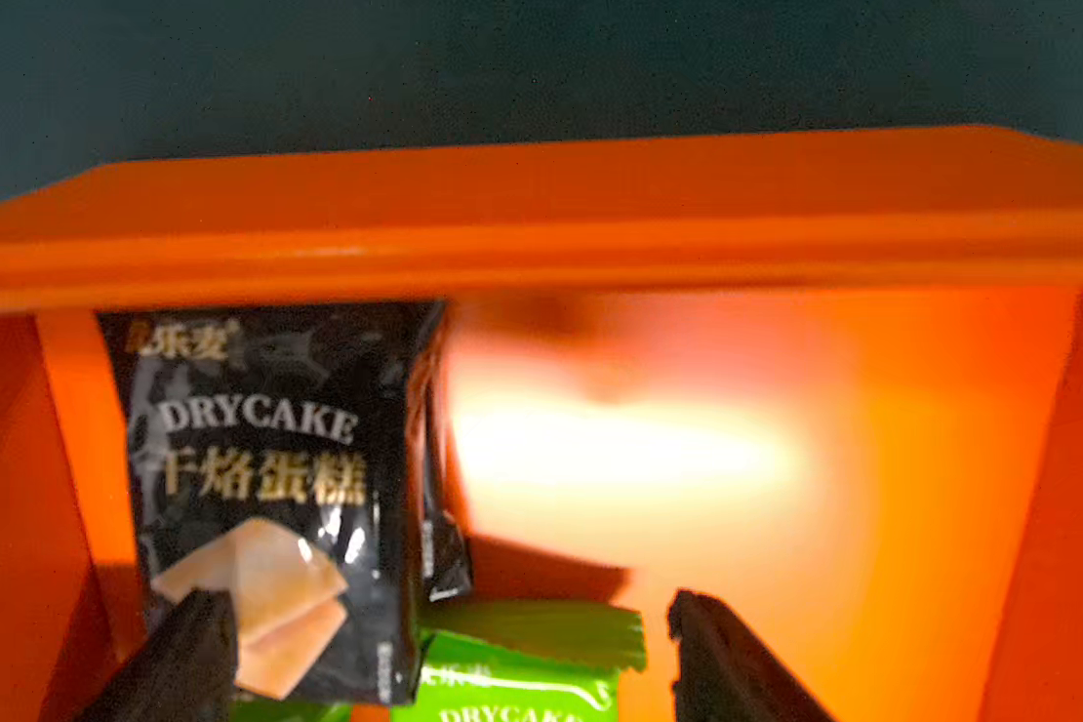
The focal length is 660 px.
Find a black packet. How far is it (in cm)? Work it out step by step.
Pixel: (277, 401)
Edges: (134, 511), (422, 503)
Apparent size = √((422 − 134)² + (511 − 503)²) = 288 px
Real size ≈ 4.2 cm
Depth = focal length × real size ÷ apparent size = 660 × 4.2 ÷ 288 = 9.6 cm
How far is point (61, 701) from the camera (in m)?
0.127
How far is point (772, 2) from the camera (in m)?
0.099
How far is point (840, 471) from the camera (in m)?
0.119
